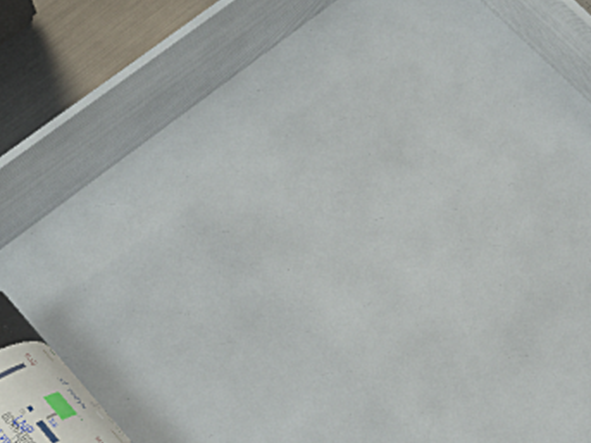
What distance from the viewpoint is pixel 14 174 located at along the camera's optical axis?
73.9cm

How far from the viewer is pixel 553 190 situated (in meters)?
0.773

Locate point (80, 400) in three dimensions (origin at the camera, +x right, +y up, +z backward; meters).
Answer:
(-0.107, -0.090, -0.674)

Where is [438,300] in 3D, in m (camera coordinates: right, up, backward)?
(0.082, -0.046, -0.751)

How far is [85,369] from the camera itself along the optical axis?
751 mm

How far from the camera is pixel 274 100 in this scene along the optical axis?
2.666 ft

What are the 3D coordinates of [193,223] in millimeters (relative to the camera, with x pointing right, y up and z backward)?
(-59, -1, -783)

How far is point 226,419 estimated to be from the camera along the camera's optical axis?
2.403ft

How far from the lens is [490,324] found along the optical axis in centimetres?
74.2

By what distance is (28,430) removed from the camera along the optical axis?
2.129 ft

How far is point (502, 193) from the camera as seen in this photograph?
2.543ft

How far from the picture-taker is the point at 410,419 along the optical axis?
28.47 inches
